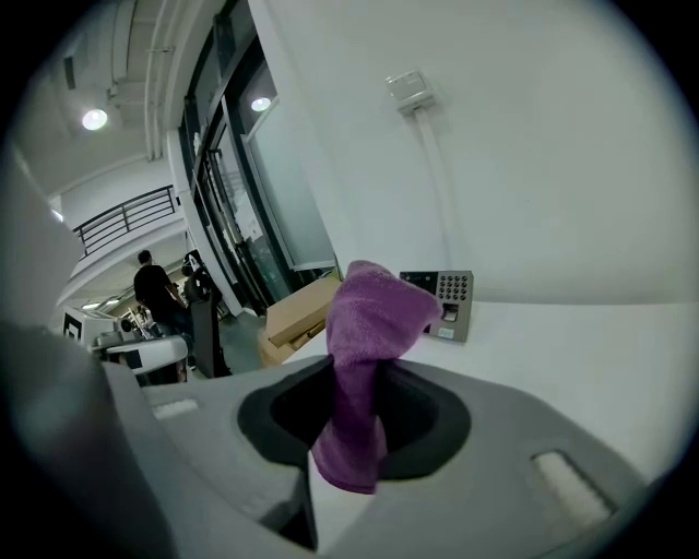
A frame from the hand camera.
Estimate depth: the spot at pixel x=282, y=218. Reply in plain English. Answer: 124.6 cm or so.
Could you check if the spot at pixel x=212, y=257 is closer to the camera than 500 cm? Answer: yes
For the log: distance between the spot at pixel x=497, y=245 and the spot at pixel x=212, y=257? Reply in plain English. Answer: Roughly 401.2 cm.
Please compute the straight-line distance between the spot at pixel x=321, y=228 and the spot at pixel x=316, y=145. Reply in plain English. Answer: Roughly 64.7 cm in a straight line.
